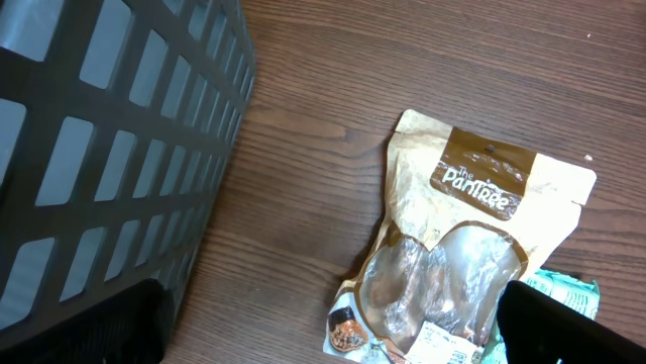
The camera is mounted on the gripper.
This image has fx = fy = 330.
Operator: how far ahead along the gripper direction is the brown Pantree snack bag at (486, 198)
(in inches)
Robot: Still 6.3 inches.
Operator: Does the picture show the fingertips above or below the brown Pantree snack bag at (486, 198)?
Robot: The fingertips appear below the brown Pantree snack bag at (486, 198) in the picture.
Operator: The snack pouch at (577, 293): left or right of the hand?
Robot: Right, I think.
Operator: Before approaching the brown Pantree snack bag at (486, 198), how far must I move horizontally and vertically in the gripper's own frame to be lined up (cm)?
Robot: Move 13.0 centimeters right and 5.4 centimeters down.
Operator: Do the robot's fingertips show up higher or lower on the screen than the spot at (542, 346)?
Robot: The robot's fingertips are higher in the image.
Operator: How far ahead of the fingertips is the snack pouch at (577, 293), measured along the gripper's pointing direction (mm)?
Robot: 126 millimeters forward.
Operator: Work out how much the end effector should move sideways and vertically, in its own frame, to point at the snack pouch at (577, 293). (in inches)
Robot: Move the gripper 8.1 inches right and 4.9 inches down.
